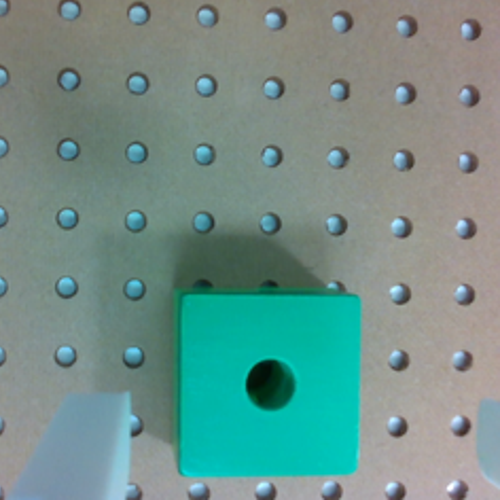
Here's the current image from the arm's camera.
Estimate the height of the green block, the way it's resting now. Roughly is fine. 31 millimetres
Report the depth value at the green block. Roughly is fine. 221 millimetres
